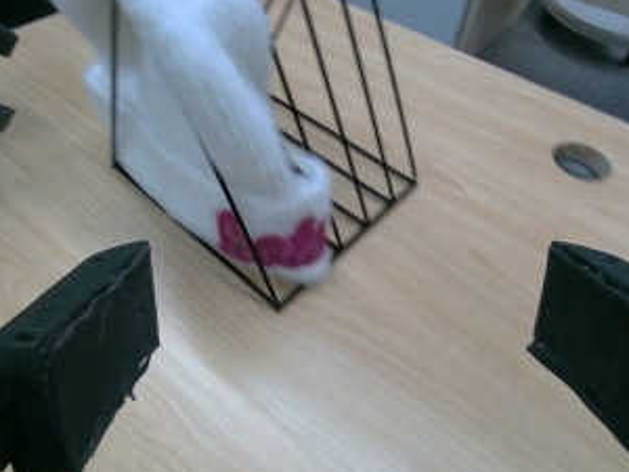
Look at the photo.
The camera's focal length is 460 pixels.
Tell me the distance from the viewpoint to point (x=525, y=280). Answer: 12.6 inches.
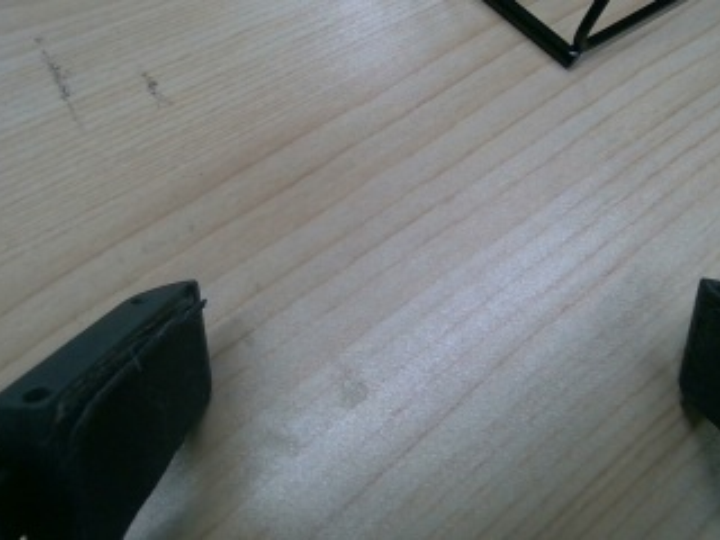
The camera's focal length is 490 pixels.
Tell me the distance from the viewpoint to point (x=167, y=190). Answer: 4.9 inches.
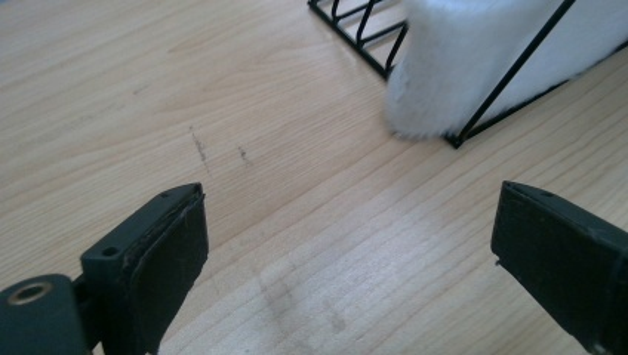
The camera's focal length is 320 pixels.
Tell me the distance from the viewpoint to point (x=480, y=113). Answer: 5.9 inches.
